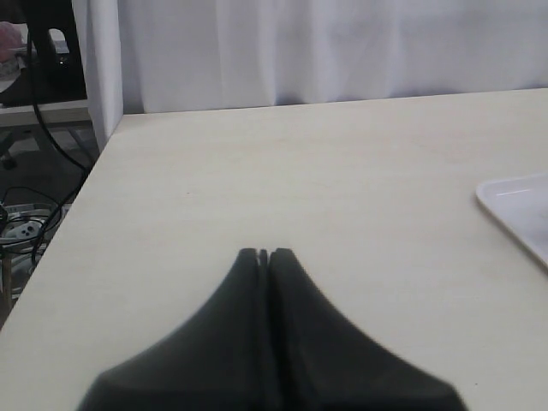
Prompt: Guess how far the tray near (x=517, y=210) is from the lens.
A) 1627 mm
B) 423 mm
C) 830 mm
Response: B)

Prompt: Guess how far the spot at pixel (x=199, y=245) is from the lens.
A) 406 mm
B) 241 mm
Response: A)

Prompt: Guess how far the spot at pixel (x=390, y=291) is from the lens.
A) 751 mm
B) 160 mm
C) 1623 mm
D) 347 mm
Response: D)

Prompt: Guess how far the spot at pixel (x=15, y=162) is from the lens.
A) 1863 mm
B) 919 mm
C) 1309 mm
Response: B)

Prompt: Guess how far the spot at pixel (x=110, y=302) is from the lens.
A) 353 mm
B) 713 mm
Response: A)

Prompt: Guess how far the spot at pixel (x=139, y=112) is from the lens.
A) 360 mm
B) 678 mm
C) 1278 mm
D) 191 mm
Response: B)

